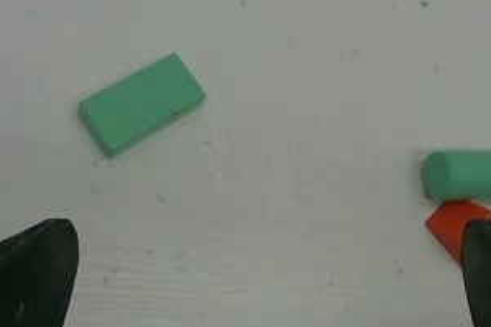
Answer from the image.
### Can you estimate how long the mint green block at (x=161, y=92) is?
0.06 m

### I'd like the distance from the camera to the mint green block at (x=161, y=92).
0.33 m

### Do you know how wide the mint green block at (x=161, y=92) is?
0.03 m

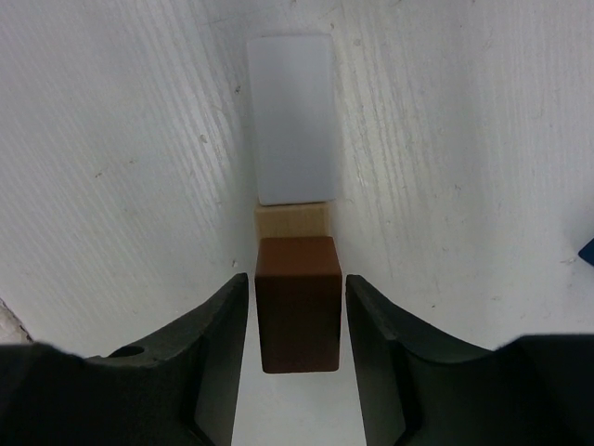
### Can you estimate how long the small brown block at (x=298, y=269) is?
0.05 m

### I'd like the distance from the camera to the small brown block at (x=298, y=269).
0.13 m

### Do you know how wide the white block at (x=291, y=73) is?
0.03 m

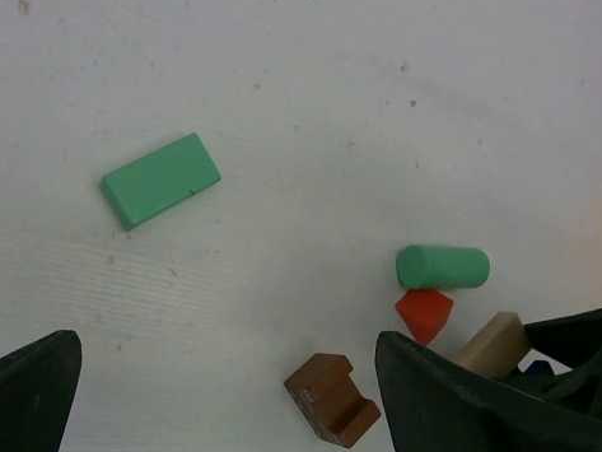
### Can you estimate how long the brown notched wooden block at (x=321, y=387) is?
0.05 m

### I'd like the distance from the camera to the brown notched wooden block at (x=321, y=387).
0.28 m

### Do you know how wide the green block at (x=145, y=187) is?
0.03 m

